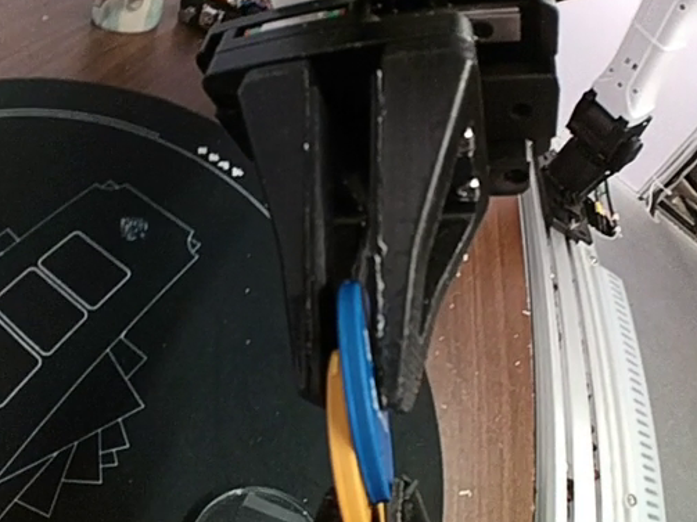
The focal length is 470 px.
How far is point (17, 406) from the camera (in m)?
0.162
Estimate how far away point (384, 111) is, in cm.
9.4
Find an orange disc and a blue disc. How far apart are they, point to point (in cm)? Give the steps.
Orange disc: at (355, 506), depth ≈ 7.5 cm
Blue disc: at (370, 423), depth ≈ 8.1 cm
Offset in the image plane ≈ 1.4 cm
Depth offset = 8.1 − 7.5 = 0.6 cm
Distance = √(offset in the image plane² + depth offset²) = √(1.4² + 0.6²) = 1.5 cm
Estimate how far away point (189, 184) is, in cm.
29.4
